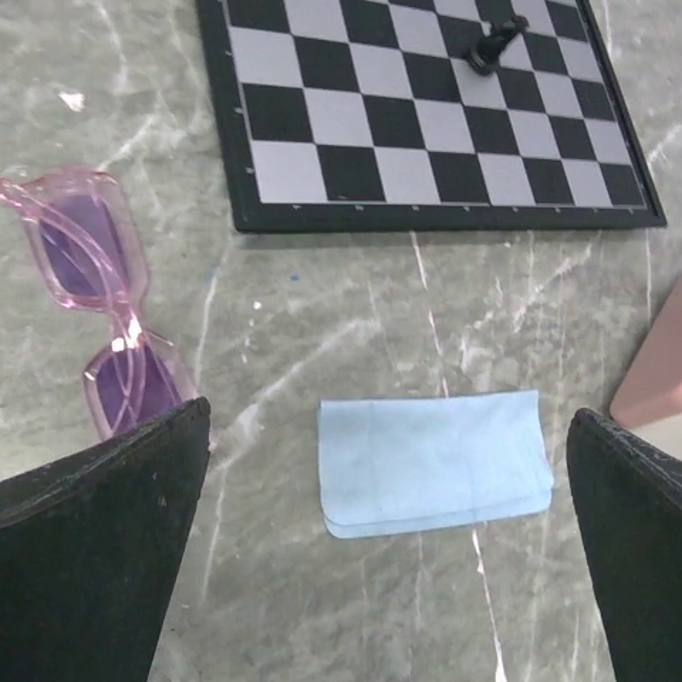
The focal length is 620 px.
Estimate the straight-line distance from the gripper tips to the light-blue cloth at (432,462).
~18.3 centimeters.
